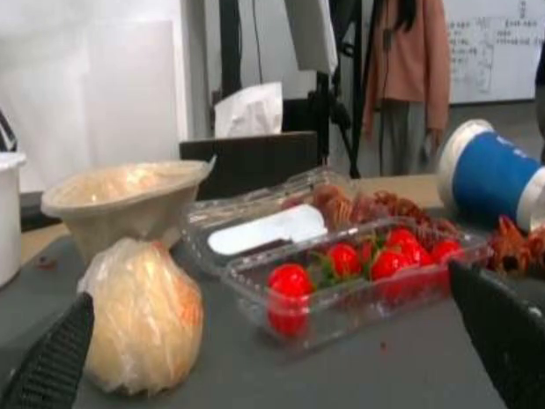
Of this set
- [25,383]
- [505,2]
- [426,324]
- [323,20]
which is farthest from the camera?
[505,2]

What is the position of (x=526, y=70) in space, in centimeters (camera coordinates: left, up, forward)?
(-147.8, 58.3, 270.8)

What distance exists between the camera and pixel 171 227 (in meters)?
0.425

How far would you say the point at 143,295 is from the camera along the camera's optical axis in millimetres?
230

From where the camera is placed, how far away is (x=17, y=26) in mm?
741

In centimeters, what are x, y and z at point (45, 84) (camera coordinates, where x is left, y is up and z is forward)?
(41.5, 16.5, 76.0)

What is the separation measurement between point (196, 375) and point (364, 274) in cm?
15.2

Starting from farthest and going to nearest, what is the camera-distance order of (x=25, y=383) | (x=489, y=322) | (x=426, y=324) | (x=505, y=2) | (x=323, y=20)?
1. (x=505, y=2)
2. (x=323, y=20)
3. (x=426, y=324)
4. (x=489, y=322)
5. (x=25, y=383)

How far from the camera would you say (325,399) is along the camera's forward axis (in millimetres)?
230

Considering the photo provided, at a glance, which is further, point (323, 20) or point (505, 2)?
point (505, 2)

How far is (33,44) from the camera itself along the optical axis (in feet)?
2.456

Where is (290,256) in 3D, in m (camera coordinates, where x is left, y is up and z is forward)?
(-0.014, -0.034, 0.365)

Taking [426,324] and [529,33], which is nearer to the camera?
[426,324]

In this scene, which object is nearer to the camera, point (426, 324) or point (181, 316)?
point (181, 316)

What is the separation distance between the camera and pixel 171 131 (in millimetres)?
761

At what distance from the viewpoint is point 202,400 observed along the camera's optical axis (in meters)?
0.231

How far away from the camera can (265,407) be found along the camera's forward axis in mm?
224

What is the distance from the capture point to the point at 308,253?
1.213 ft

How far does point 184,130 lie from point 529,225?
1.807 ft

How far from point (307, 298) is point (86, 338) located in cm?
16.5

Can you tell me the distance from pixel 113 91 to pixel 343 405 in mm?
641

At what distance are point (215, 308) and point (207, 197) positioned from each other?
0.383 m

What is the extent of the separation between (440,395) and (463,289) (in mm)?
134
